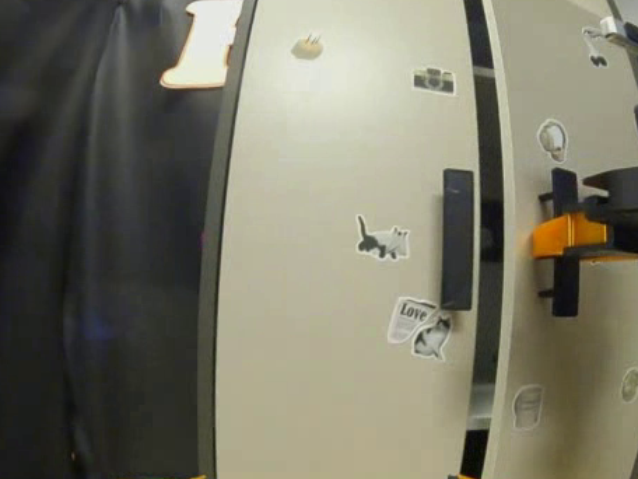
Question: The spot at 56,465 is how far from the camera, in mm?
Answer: 650 mm

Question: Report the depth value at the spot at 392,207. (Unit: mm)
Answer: 414 mm

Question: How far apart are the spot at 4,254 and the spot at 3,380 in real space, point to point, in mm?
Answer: 233 mm

